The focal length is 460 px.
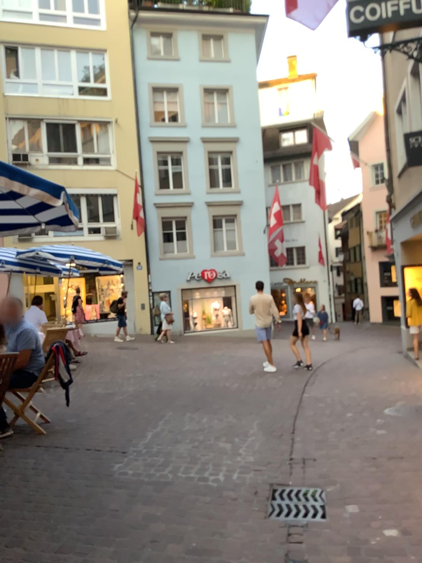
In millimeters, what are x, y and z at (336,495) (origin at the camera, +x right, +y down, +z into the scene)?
(847, 1472, 3104)

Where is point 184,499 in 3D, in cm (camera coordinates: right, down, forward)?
(-17, 149, 309)

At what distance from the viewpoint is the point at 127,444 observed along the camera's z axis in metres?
4.14

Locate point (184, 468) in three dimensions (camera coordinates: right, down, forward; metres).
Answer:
(-0.20, 1.50, 3.60)

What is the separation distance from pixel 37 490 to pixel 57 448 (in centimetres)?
82

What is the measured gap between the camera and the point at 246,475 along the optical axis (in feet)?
11.4

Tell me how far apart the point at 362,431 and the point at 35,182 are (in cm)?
352

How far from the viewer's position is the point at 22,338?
4.55m

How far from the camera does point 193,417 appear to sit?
16.0 feet

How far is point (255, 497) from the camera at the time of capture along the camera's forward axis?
10.2ft

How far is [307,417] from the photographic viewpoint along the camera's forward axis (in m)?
4.79

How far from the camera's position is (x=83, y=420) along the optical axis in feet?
15.9

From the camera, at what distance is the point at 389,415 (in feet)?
15.2

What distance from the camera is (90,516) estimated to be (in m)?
2.85

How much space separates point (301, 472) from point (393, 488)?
2.19 feet
